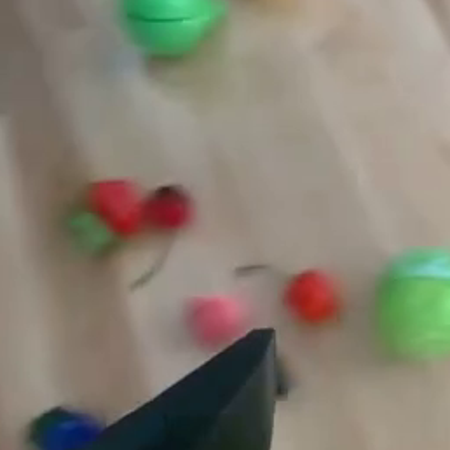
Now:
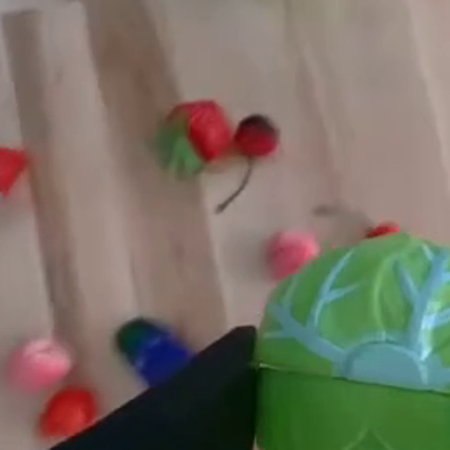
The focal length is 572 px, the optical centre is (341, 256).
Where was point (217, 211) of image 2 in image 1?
[136, 287]
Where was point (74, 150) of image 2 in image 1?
out of view
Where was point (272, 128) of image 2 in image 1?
[186, 197]
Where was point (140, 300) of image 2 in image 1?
[58, 389]
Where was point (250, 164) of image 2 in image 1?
[169, 237]
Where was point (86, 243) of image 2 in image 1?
[1, 339]
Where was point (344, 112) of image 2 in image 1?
[258, 173]
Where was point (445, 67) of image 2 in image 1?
[353, 117]
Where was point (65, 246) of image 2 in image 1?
out of view
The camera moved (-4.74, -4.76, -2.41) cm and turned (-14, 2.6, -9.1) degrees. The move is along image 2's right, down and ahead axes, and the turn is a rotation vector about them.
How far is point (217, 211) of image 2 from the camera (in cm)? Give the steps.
In image 1: (136, 287)
Lens distortion: small
With the camera's turn undone = (136, 287) rotated by (14, -2.6, 9.1) degrees = (110, 109)
Shift in x = 110 - 217 = -107 px
Pixels from centre = 110 - 341 = -231 px
Depth = (focal length * move right - pixels from centre * move ahead) / shift = (572 * (-4.74) - (-231) * (-2.41)) / (-107) = (-2711.28 - 556.71) / (-107) = -3267.99 / (-107) = 30.5 cm
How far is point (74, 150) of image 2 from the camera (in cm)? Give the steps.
In image 1: out of view, so can't triangulate
Estimated depth ~ 29.9 cm
